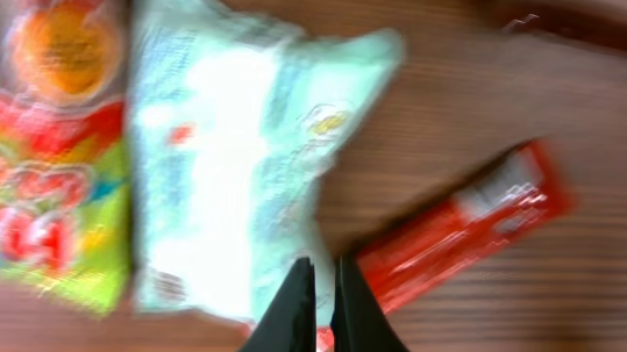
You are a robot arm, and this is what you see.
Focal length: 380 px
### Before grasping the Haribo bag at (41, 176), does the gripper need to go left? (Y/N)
Y

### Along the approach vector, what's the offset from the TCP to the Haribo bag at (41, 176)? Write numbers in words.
twenty-two millimetres

